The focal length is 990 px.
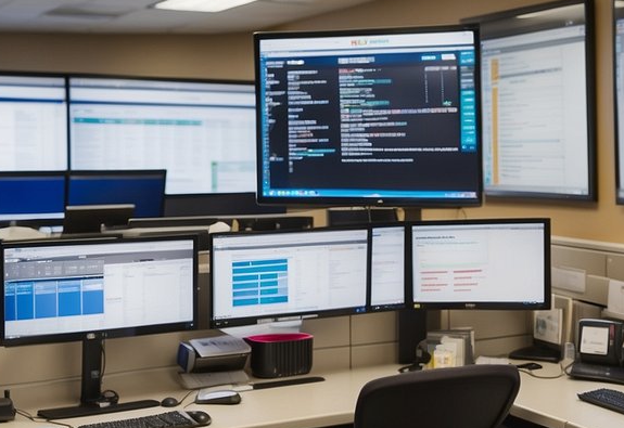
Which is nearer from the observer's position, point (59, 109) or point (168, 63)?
point (59, 109)

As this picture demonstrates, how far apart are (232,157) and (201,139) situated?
0.88 feet

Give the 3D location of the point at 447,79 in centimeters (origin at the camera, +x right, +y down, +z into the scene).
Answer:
(44, -44, 321)

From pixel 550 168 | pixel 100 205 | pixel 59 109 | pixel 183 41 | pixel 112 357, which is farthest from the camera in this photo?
pixel 183 41

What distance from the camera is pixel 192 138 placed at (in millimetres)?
6989

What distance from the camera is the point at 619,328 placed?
323cm

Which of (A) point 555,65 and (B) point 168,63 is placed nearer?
(A) point 555,65

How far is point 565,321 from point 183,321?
1363 mm

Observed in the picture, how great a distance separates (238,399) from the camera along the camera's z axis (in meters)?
2.99

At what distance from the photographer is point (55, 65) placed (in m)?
8.30

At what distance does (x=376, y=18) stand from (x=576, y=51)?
2140mm

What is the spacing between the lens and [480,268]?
11.0 feet

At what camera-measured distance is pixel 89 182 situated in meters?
4.30

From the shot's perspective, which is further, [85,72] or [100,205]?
[85,72]

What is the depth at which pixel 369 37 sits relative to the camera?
128 inches

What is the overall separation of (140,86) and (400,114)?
12.9 feet

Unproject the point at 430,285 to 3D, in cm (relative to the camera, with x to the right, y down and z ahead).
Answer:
(41, 25, 337)

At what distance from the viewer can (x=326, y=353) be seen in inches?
135

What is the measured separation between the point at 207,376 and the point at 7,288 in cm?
70

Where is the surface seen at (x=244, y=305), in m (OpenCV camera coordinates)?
(-0.21, 0.29, 3.18)

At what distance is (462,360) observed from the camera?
130 inches

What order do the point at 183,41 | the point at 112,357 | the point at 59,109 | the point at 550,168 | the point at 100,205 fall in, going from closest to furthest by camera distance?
the point at 112,357, the point at 100,205, the point at 550,168, the point at 59,109, the point at 183,41

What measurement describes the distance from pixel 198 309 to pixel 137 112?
393cm
